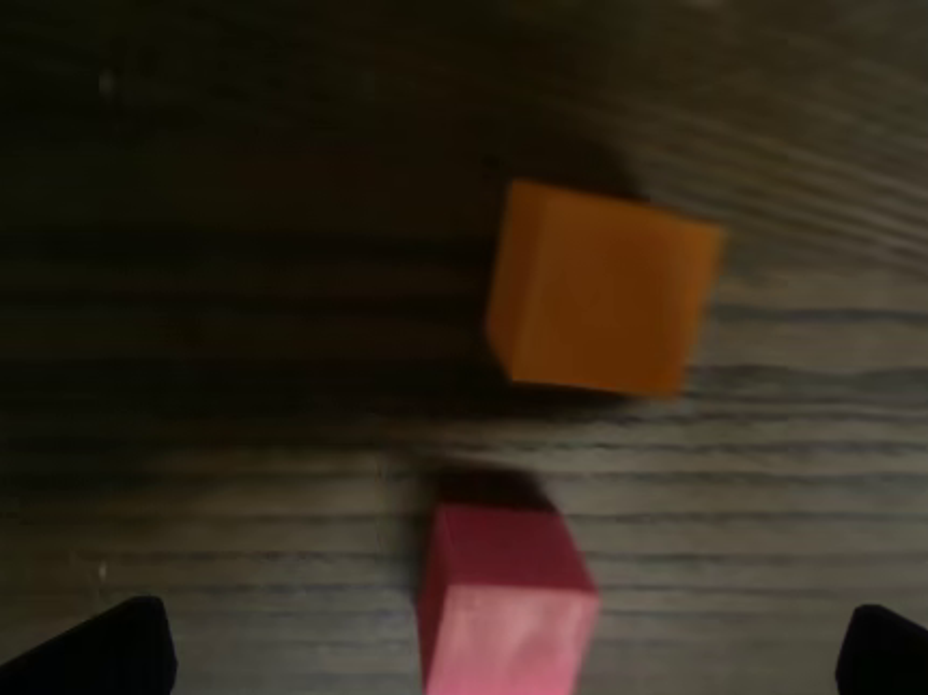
up or down in the picture so the gripper points at the orange cube at (606, 261)
(a) up
(b) down
(a) up
You're trying to reach the orange cube at (606, 261). Move left or right?
(a) left
(b) right
(b) right
From fingertips to the pink cube at (509, 594), what's the distance?
(a) 0.6 inches
(b) 1.1 inches
(c) 2.0 inches
(a) 0.6 inches
What is the projected distance from the fingertips to the orange cube at (606, 261) along the approach direction?
0.9 inches
